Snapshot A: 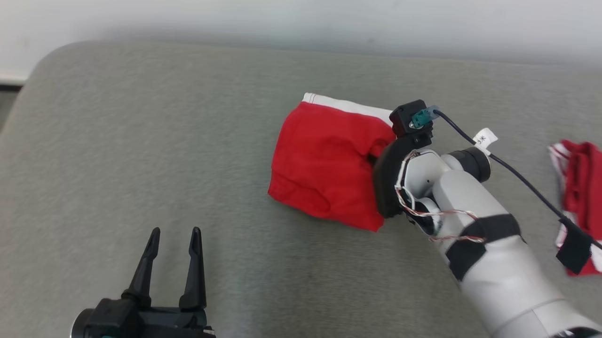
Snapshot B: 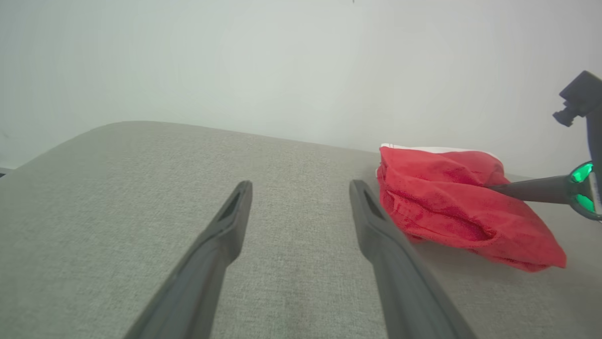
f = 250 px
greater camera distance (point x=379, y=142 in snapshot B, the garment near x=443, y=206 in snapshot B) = Point x=379, y=142 in snapshot B
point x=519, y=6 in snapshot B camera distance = 47.2 cm
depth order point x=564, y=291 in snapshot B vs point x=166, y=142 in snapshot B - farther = Point x=166, y=142 in snapshot B
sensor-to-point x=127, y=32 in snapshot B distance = 50.5 cm
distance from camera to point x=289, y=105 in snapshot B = 57.5 cm
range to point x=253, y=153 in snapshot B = 36.7 cm
